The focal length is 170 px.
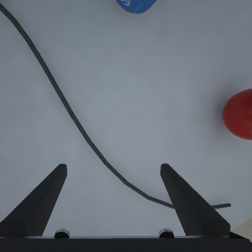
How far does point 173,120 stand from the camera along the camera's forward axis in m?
0.238

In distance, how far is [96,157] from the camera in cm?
20.8

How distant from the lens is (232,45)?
0.838 ft

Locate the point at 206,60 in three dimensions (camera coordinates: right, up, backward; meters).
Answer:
(0.108, 0.088, -0.244)

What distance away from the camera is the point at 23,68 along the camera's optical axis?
0.559 ft

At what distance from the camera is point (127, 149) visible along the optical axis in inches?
8.69

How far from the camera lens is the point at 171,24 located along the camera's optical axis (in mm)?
220

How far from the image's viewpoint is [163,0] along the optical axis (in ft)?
0.697

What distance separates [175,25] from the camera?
0.222 metres

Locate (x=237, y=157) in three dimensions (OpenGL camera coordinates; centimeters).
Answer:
(17.3, -5.0, -28.6)

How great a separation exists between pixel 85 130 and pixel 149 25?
0.477 feet

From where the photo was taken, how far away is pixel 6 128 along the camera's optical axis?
172mm

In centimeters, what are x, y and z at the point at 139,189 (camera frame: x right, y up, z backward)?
(1.6, -8.3, -22.9)
